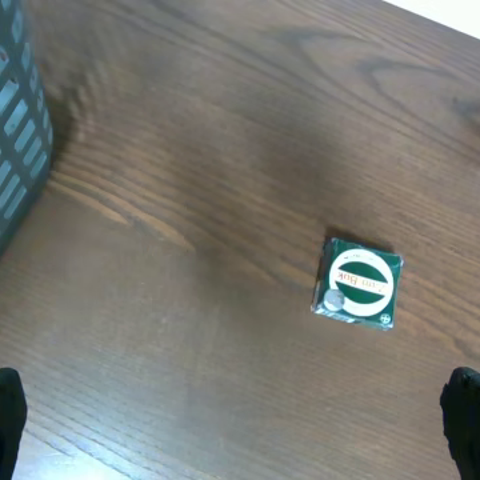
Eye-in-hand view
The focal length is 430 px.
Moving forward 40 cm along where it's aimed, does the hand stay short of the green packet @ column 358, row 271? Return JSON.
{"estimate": false}
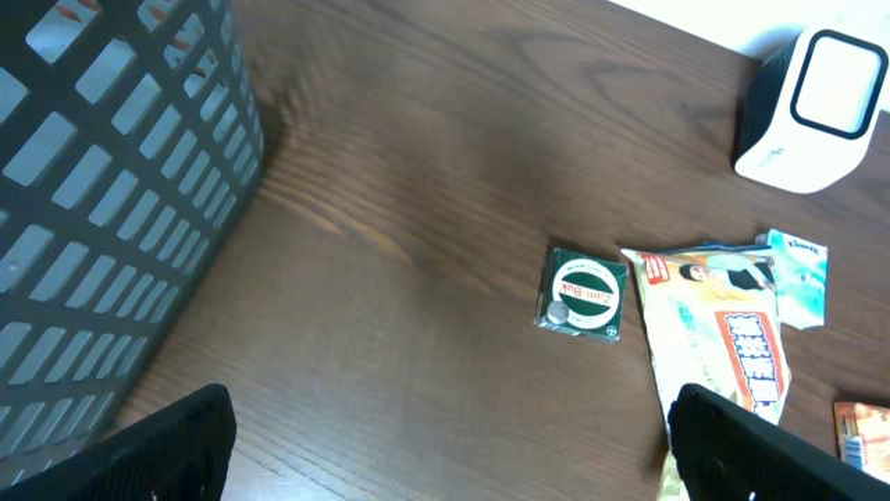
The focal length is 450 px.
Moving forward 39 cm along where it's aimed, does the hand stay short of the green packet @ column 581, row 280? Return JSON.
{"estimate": false}
